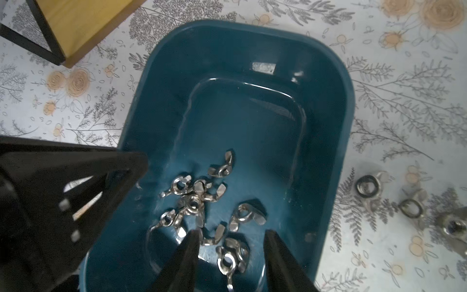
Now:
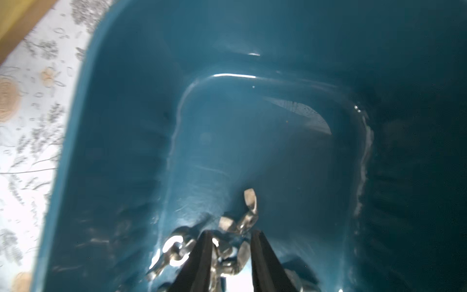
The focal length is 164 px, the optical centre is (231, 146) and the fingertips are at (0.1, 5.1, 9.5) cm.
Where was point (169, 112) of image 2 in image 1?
[184, 99]
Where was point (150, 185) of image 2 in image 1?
[167, 142]
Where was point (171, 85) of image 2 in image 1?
[187, 81]
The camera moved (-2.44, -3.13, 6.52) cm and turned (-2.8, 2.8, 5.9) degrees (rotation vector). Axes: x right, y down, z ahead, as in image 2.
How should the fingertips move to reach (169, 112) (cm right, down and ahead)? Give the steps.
In image 1: (184, 99)
Lens distortion: small, but non-square pixels can throw off triangulation
Estimated depth ≈ 11.9 cm
Right of the camera ≈ -4.5 cm
Down from the camera ≈ -2.3 cm
From the fingertips = (right, down, depth) - fingertips = (-4.5, -2.3, 11.9) - (0.1, 5.1, 9.5) = (-4.6, -7.4, 2.4) cm
Between the fingers? no
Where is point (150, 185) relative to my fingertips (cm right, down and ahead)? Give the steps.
In image 1: (167, 142)
Lens distortion: small
Corrected for the turn = (167, 142) rotated by (2.8, -2.8, -5.9) degrees = (157, 141)
Disparity in y = 141 - 185 = -44 px
Pixels from centre = 141 - 146 = -5 px
Depth = (focal length · move down - pixels from centre · move ahead) / disparity = (164 · (-3.13) - (-5) · 6.52) / (-44) = (-513.32 - (-32.6)) / (-44) = -480.72 / (-44) = 10.9 cm
Right of the camera ≈ -5.4 cm
Down from the camera ≈ 2.4 cm
From the fingertips = (right, down, depth) - fingertips = (-5.4, 2.4, 10.9) - (0.1, 5.1, 9.5) = (-5.5, -2.7, 1.4) cm
Between the fingers? no
